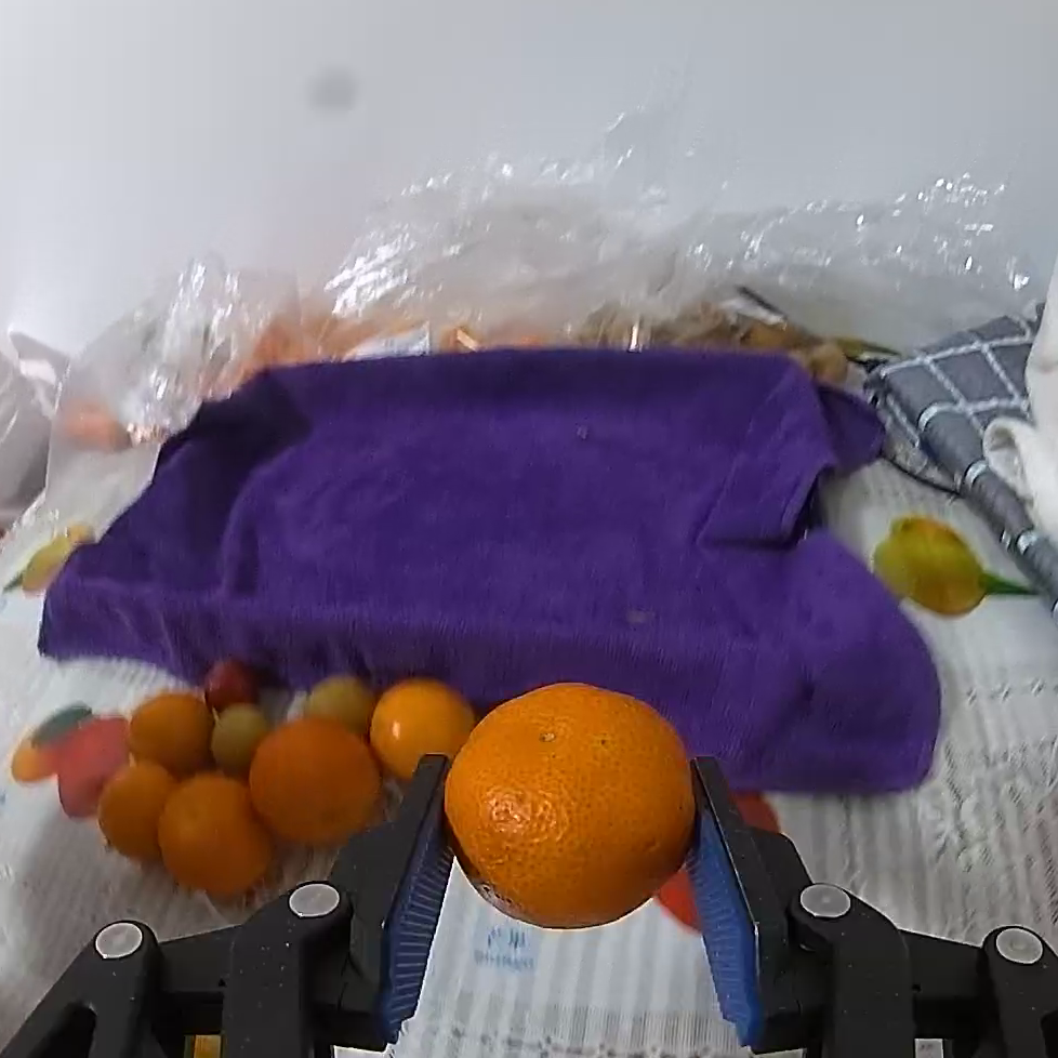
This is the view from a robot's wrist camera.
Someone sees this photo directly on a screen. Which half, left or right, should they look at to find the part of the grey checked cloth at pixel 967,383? right
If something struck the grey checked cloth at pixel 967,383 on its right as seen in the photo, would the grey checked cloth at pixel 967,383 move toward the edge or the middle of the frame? the middle
